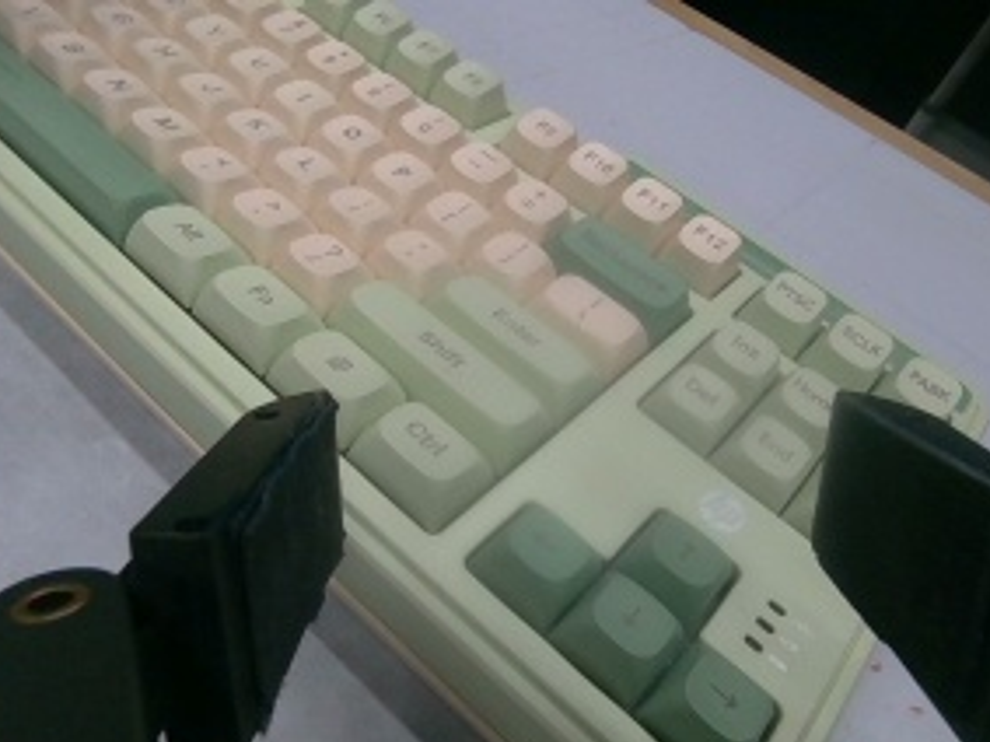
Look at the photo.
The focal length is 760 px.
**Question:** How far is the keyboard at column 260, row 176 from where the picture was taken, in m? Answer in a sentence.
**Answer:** From where the picture was taken, the keyboard at column 260, row 176 is about 0.182 meters away.

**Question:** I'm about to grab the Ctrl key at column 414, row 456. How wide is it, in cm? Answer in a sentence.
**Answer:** The Ctrl key at column 414, row 456 is roughly 2.2 centimeters across.

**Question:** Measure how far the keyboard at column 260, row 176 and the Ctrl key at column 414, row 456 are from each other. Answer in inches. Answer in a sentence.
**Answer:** distance from the keyboard at column 260, row 176 to the Ctrl key at column 414, row 456 is roughly 3.5 inches

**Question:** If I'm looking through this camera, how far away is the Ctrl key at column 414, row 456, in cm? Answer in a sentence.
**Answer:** The Ctrl key at column 414, row 456 lies at roughly 13.7 centimeters from the camera.

